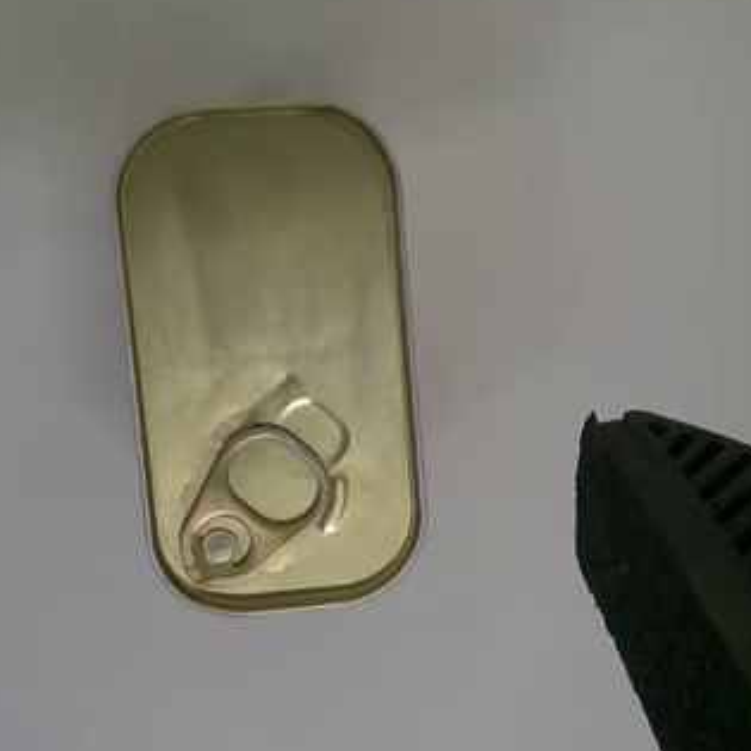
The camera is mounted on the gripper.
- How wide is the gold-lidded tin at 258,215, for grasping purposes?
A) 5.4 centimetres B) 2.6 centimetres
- A
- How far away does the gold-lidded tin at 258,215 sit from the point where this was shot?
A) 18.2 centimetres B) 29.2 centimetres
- A
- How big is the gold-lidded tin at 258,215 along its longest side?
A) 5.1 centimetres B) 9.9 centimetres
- B
